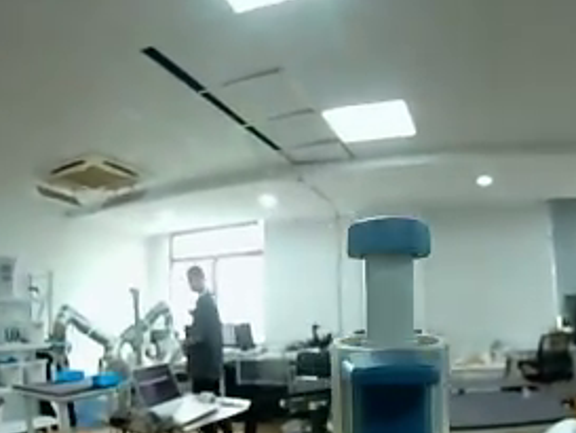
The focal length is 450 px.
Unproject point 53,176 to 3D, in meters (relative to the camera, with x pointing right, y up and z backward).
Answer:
(-2.331, 0.465, -3.997)

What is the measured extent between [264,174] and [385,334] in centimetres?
422.2

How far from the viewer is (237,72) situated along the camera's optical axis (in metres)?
2.64

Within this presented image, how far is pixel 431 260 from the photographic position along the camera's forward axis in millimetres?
5039

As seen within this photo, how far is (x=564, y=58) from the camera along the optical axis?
217.2 centimetres

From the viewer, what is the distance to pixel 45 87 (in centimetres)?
252.0

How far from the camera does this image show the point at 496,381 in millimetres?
2466

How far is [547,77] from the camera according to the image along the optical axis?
2406mm

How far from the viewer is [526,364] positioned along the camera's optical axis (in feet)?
12.66

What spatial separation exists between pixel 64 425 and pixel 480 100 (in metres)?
3.69

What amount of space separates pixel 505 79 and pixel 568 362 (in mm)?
3086

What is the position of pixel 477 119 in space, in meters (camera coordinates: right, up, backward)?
(1.401, 0.778, -3.150)

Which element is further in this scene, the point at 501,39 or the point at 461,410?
the point at 501,39

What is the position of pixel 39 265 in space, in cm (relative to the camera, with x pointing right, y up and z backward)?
(-296.1, -43.5, -467.7)

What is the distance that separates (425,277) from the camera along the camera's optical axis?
5017mm

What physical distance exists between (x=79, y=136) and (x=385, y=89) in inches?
92.34

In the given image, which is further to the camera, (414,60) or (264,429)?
(264,429)

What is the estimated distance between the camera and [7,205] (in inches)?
173.11

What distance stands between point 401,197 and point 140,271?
3.85 metres

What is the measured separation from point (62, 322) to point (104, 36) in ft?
5.49

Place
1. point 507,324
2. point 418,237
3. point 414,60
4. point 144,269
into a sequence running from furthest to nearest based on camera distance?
point 144,269, point 507,324, point 414,60, point 418,237

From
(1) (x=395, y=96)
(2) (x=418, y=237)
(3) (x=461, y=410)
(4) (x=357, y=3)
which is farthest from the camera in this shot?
(1) (x=395, y=96)

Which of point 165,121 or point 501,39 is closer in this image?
point 501,39
